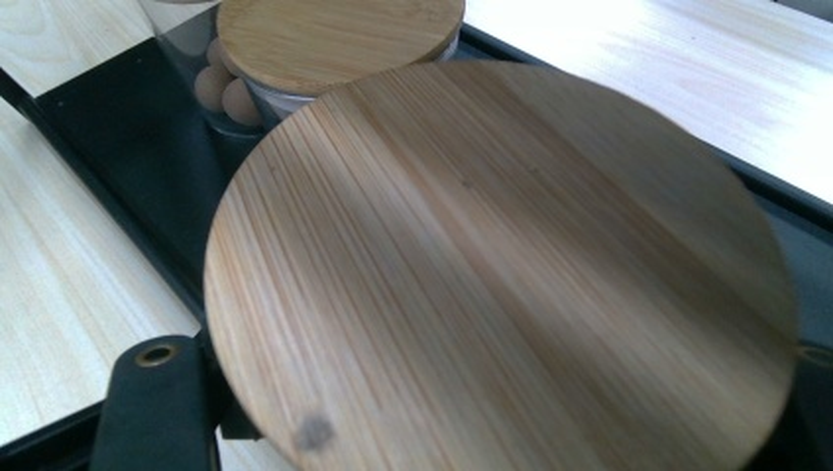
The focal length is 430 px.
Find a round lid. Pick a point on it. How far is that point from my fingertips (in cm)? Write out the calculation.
Where the fingertips would meet: pixel (449, 260), depth ≈ 11.2 cm
Round lid: pixel (305, 44), depth ≈ 10.7 cm
Ahead = object depth − fingertip depth = 10.7 − 11.2 = -0.5 cm
Right of the fingertips ≈ -3.7 cm
Down from the fingertips ≈ -5.5 cm
Distance = √(ahead² + right² + down²) = √((-0.5)² + (-3.7)² + (-5.5)²) = 6.6 cm
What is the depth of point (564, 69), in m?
0.247
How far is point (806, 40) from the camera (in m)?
0.255
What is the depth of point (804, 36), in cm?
25.7
